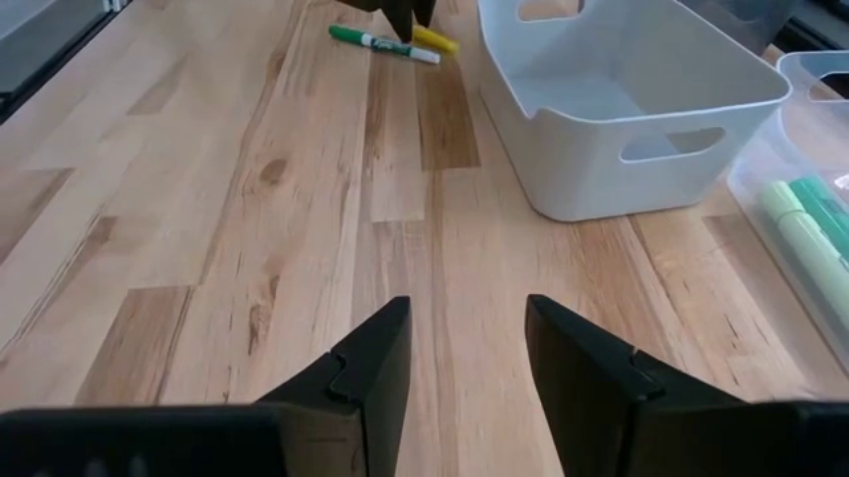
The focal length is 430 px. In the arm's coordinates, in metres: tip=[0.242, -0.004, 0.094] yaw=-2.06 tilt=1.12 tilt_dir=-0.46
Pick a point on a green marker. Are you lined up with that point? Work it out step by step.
Green marker: pixel (354, 37)
Going straight down, the gripper lands at: (470, 448)
Error right in the picture ≈ -0.103 m
Error up in the picture ≈ 0.405 m
Picture right, in the arm's axes = (cos(yaw), sin(yaw)) = (cos(-2.06), sin(-2.06)) = (-0.470, -0.883)
Picture up, in the arm's axes = (-sin(yaw), cos(yaw)) = (0.883, -0.470)
Move = error right · picture right + error up · picture up = -0.103 · (-0.470, -0.883) + 0.405 · (0.883, -0.470) = (0.406, -0.099) m
Goal = tip + move = (0.242, -0.004) + (0.406, -0.099) = (0.648, -0.103) m
Length of the move = √(0.406² + (-0.099)²) = 0.418 m
Lined up (within 0.02 m)? 0.418 ≥ 0.02, so no
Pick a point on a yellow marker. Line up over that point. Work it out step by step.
Yellow marker: pixel (426, 35)
Going straight down, the gripper lands at: (470, 448)
Error right in the picture ≈ -0.025 m
Error up in the picture ≈ 0.387 m
Picture right, in the arm's axes = (cos(yaw), sin(yaw)) = (cos(-2.06), sin(-2.06)) = (-0.470, -0.883)
Picture up, in the arm's axes = (-sin(yaw), cos(yaw)) = (0.883, -0.470)
Move = error right · picture right + error up · picture up = -0.025 · (-0.470, -0.883) + 0.387 · (0.883, -0.470) = (0.353, -0.160) m
Goal = tip + move = (0.242, -0.004) + (0.353, -0.160) = (0.595, -0.164) m
Length of the move = √(0.353² + (-0.160)²) = 0.388 m
Lined up to begin with (within 0.02 m)? 0.388 ≥ 0.02, so no
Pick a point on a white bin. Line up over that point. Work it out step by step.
White bin: pixel (629, 97)
Going straight down, the gripper lands at: (470, 448)
Error right in the picture ≈ 0.148 m
Error up in the picture ≈ 0.275 m
Picture right, in the arm's axes = (cos(yaw), sin(yaw)) = (cos(-2.06), sin(-2.06)) = (-0.470, -0.883)
Picture up, in the arm's axes = (-sin(yaw), cos(yaw)) = (0.883, -0.470)
Move = error right · picture right + error up · picture up = 0.148 · (-0.470, -0.883) + 0.275 · (0.883, -0.470) = (0.173, -0.260) m
Goal = tip + move = (0.242, -0.004) + (0.173, -0.260) = (0.415, -0.264) m
Length of the move = √(0.173² + (-0.260)²) = 0.312 m
Lined up to begin with (within 0.02 m)? 0.312 ≥ 0.02, so no
